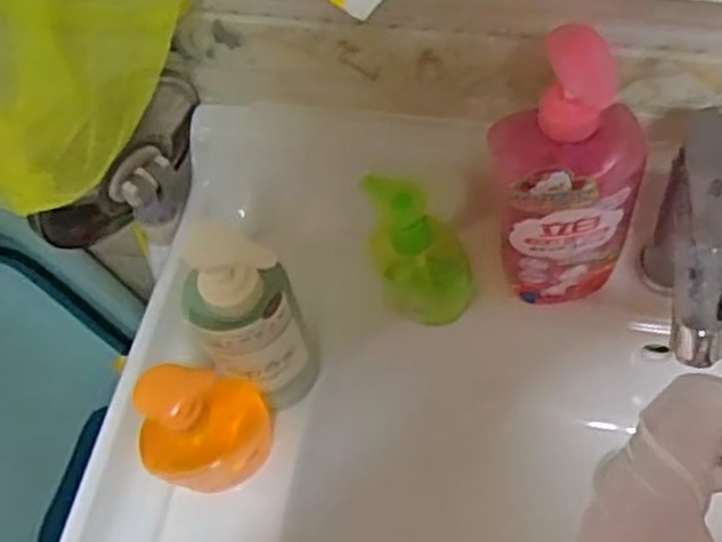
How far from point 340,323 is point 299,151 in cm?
15.0

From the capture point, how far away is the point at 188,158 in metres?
0.702

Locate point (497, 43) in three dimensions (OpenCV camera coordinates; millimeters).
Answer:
(96, -158, 550)

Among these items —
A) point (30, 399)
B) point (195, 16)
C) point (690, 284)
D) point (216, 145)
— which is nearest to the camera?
point (690, 284)

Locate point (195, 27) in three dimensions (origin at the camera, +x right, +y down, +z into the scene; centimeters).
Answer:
(-12.3, -18.5, 62.4)

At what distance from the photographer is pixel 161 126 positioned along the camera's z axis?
0.666m

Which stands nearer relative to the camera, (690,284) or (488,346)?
(690,284)

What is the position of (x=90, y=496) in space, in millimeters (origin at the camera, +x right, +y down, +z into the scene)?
(-191, 161, 612)

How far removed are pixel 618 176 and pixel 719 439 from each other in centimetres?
25.3

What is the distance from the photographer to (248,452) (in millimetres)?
604

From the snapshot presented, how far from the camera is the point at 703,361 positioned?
0.492 m

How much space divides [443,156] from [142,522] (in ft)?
1.170

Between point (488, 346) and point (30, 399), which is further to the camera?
point (30, 399)

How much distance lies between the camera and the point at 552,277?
59.7 cm

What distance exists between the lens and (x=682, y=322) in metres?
0.500

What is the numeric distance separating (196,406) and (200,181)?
0.249m

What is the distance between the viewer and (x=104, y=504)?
614mm

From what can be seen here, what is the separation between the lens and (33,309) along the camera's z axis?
1041 mm

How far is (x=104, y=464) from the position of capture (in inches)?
24.51

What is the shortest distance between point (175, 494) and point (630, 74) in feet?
1.490

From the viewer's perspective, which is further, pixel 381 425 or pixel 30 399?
pixel 30 399

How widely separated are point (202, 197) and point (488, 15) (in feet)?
0.992

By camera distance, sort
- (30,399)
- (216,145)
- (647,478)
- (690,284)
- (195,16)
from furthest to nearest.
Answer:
(30,399) > (216,145) > (195,16) > (690,284) > (647,478)
